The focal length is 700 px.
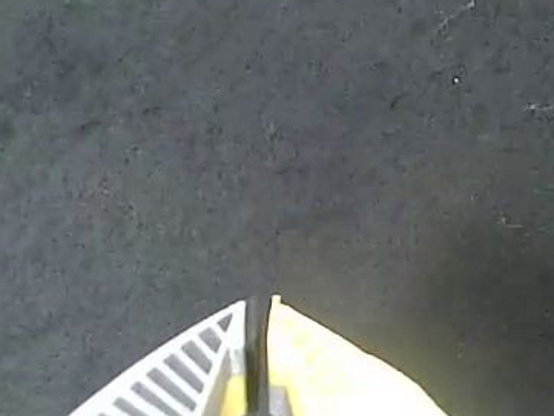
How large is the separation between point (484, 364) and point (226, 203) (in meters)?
0.092

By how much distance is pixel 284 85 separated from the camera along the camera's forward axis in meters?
0.211

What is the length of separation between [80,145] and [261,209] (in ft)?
0.192

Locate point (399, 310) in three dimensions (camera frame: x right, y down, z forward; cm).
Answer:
(3.7, 3.1, 21.1)

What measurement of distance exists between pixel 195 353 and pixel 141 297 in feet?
0.345

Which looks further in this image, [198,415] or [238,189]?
[238,189]

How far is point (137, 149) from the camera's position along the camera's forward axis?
21.4 centimetres

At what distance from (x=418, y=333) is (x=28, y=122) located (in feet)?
0.443

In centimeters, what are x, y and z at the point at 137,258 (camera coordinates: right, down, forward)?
(-4.3, 1.6, 21.5)

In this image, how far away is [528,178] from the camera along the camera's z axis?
20.8 centimetres

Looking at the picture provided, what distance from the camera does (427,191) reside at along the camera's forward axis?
0.209 metres

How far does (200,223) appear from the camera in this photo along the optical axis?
214 mm

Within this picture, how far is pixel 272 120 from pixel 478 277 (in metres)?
0.078

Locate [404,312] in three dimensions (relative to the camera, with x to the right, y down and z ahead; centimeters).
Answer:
(3.9, 3.2, 21.1)

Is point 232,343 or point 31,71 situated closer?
point 232,343

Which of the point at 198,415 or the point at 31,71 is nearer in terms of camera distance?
the point at 198,415

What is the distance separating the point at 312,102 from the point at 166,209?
0.181 ft

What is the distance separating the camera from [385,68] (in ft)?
0.685

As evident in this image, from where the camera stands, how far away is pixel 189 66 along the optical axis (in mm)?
212

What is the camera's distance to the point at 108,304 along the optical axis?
0.216 meters

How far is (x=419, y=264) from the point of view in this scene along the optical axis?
0.690 ft
